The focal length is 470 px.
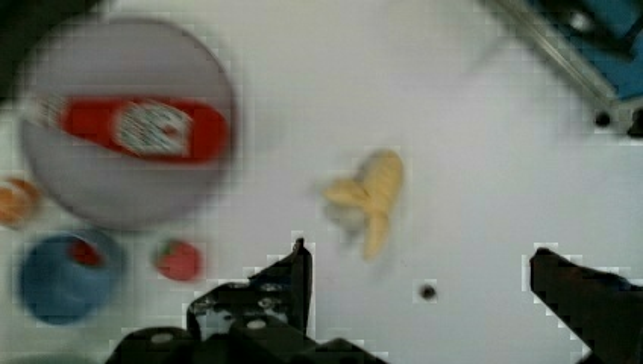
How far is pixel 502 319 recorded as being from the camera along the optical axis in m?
0.533

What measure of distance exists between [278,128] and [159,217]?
0.557 feet

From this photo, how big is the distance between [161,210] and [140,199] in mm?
26

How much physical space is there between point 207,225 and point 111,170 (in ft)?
0.401

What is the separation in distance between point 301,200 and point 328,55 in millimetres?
174

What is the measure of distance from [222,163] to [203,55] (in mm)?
123

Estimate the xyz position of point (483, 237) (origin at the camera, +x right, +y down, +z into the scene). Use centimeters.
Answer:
(17.6, 7.0, 54.0)

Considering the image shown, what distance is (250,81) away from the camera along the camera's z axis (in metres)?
0.551

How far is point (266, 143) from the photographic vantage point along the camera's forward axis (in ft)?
1.793

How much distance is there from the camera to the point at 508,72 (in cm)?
55.1

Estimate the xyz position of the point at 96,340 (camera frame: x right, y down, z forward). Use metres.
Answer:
(-0.266, 0.187, 0.536)

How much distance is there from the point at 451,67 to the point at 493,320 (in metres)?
0.295

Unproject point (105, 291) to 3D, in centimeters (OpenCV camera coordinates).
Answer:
(-24.6, 12.6, 51.5)

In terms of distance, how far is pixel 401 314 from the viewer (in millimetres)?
534

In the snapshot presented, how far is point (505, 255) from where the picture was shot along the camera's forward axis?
53.8cm

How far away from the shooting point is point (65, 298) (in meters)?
0.512

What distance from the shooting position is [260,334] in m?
0.094

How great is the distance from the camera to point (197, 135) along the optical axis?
0.485 metres
